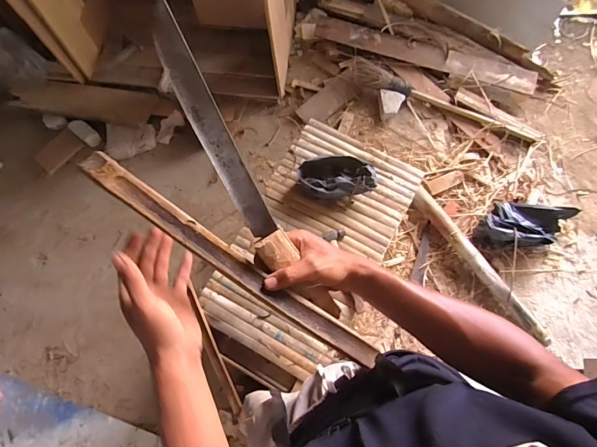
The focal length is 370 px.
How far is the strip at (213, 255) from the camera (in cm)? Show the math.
Edge pixels: (86, 158), (372, 363)
Actual size ~ 41.2 cm
Size in pixels = sqrt((372 - 86)**2 + (363 - 158)**2) = 352 px
Distance from the camera = focal length * actual size / size in pixels = 370 * 41.2 / 352 = 43.3 cm
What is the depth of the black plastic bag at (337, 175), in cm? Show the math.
Edge pixels: (298, 181), (376, 173)
Actual size ~ 23.2 cm
Size in pixels = sqrt((376 - 298)**2 + (181 - 173)**2) = 78 px
Distance from the camera = focal length * actual size / size in pixels = 370 * 23.2 / 78 = 110.1 cm
